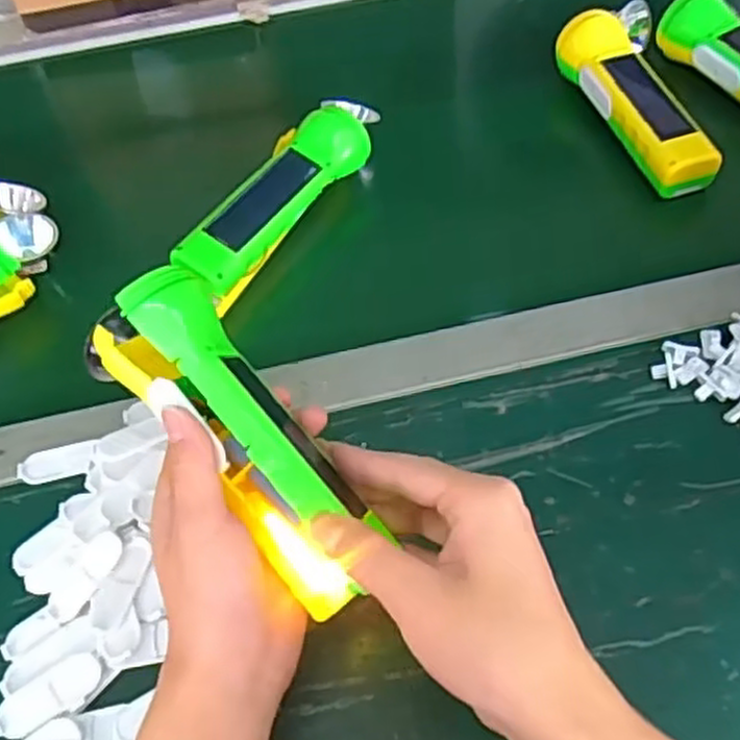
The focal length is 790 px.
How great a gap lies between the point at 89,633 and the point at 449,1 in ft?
2.771

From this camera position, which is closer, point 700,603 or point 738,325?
point 700,603

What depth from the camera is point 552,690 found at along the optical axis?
26.9 cm

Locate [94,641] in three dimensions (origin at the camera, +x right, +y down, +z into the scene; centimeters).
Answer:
(-13.2, 13.0, 37.7)

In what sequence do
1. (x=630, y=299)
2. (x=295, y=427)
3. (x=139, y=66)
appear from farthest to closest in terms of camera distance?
(x=139, y=66), (x=630, y=299), (x=295, y=427)

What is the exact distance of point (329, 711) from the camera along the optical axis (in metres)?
0.360

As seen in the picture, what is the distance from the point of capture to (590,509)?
1.351ft

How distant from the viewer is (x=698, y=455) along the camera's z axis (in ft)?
1.385

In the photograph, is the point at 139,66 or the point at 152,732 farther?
the point at 139,66

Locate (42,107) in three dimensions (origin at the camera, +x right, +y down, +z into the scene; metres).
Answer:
(-0.358, -0.287, 0.867)

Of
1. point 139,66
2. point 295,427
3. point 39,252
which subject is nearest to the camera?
point 295,427

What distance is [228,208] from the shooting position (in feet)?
1.697

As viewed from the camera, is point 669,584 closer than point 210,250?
Yes

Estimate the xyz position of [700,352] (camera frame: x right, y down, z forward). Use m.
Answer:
(0.189, -0.010, 0.454)

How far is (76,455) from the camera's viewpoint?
0.449 metres

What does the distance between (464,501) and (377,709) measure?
0.391 ft

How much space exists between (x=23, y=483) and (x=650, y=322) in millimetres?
379

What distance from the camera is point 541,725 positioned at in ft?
0.884

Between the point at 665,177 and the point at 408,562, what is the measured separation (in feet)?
1.156

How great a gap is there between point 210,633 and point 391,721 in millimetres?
103

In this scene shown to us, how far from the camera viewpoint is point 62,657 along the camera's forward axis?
377mm

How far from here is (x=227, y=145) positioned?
32.28 inches
